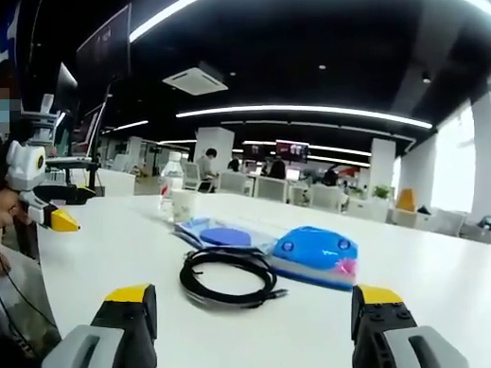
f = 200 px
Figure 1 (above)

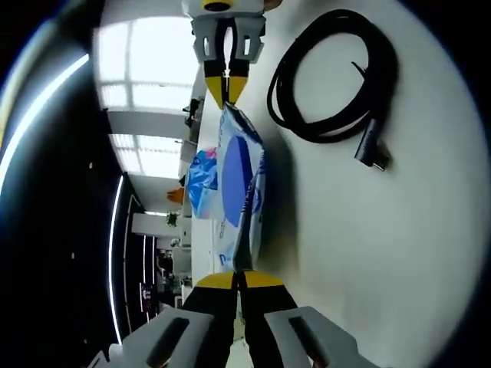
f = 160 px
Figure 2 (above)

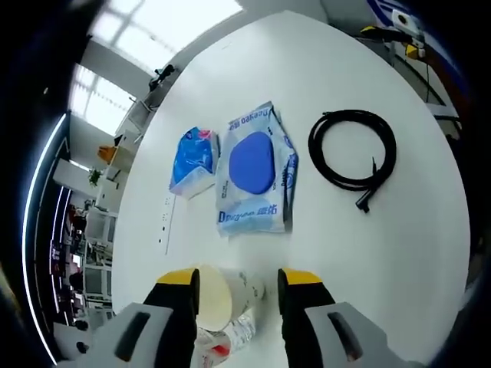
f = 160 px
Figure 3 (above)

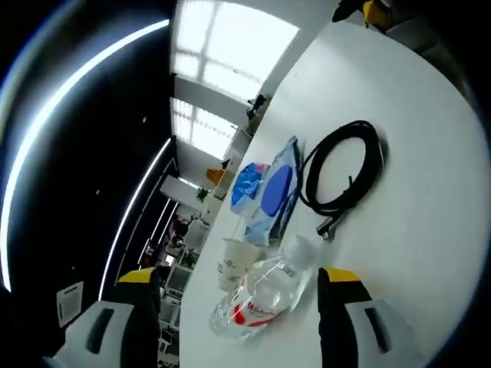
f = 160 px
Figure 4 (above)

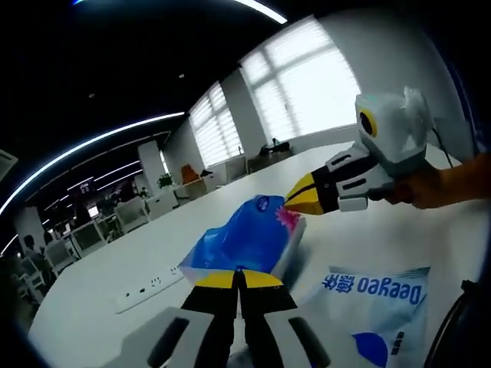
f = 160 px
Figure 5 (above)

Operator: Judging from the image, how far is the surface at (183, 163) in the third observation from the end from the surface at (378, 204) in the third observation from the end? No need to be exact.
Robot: 0.3 meters
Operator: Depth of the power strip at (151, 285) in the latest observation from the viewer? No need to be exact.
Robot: 0.2 meters
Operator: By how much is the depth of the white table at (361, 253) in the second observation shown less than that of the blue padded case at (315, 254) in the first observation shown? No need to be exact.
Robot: 0.2 meters
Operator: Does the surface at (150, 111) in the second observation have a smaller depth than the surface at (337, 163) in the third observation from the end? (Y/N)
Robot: N
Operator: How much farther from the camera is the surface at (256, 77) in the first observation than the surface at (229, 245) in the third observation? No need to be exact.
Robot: 3.0 meters
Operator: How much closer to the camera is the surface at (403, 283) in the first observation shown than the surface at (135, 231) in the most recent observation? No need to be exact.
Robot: 0.4 meters
